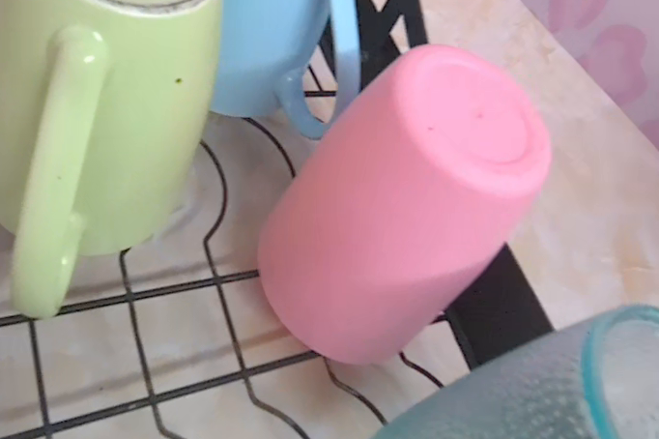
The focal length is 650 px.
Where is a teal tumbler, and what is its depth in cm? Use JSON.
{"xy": [620, 419], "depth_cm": 14.8}
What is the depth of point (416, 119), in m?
0.197
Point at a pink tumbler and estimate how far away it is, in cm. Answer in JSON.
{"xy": [395, 217], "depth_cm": 20.7}
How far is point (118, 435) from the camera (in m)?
0.220
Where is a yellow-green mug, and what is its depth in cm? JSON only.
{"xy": [99, 23], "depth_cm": 17.5}
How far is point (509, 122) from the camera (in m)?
0.213
